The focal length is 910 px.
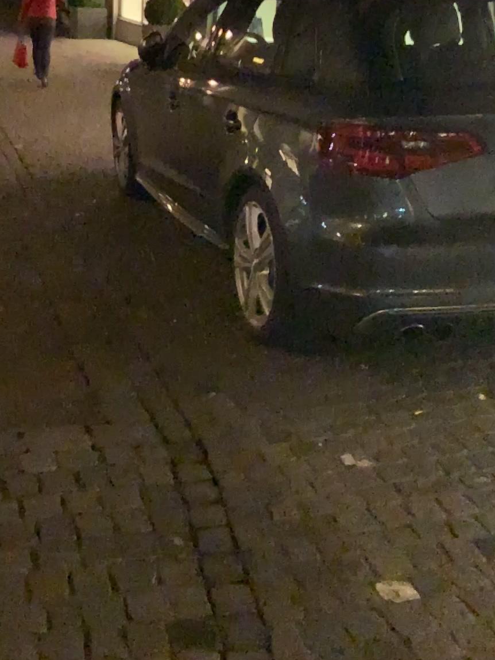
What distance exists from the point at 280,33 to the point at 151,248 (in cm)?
154

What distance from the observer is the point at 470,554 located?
2340mm

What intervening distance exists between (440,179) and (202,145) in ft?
4.83

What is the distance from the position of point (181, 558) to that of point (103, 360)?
1.22 metres

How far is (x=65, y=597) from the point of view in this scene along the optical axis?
2.08 metres

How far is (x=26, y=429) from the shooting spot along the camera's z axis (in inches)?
110

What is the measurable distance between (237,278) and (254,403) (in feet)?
2.77

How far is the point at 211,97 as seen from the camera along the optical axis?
3919 millimetres

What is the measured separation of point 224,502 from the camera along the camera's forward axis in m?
2.52

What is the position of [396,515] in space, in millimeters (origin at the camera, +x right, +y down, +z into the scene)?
(402, 500, 2495)

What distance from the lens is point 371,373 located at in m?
3.35

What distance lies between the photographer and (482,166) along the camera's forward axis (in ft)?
9.68

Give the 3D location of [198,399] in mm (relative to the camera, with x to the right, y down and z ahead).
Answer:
(-166, 234, 3096)

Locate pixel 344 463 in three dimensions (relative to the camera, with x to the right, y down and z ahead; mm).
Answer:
(290, 398, 2745)

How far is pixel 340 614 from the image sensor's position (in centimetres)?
210

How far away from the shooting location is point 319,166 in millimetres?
3046
